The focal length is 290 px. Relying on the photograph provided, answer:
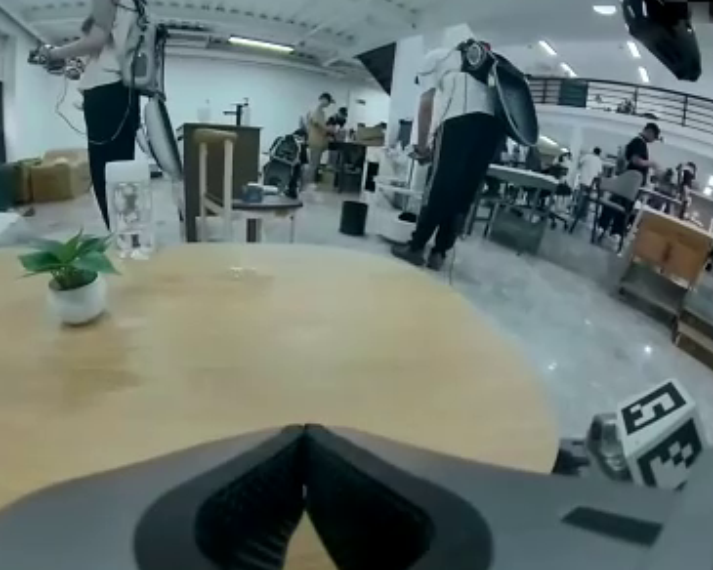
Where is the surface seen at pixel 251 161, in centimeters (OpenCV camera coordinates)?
(-62.4, -76.5, 162.7)

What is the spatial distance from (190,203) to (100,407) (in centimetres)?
170.7

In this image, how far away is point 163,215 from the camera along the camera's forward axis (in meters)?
2.30

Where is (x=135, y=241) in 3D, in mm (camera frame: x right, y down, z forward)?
(-331, -68, 364)

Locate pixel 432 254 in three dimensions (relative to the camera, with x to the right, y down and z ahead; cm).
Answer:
(52.5, -20.6, 202.5)

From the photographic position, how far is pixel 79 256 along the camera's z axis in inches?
7.91

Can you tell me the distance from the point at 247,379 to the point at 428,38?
4.98 meters

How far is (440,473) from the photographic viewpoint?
3.09 inches

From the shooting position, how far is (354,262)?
50.8 centimetres

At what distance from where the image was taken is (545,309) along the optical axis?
170.3cm

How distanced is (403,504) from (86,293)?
308mm

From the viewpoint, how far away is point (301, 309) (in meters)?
0.34

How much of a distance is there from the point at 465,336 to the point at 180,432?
1.022 feet

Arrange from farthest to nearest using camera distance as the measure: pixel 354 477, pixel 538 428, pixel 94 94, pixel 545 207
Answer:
1. pixel 545 207
2. pixel 94 94
3. pixel 538 428
4. pixel 354 477

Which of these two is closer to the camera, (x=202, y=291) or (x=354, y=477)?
(x=354, y=477)

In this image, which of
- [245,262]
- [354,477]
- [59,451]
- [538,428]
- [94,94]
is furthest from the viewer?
[94,94]

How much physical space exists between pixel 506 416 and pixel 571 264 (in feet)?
10.70

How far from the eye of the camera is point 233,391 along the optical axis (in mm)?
205

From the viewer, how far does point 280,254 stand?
490mm

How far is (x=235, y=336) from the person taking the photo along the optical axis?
26.7 centimetres

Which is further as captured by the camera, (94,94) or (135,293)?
(94,94)

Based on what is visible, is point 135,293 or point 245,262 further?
point 245,262

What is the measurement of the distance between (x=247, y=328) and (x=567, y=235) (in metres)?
3.42
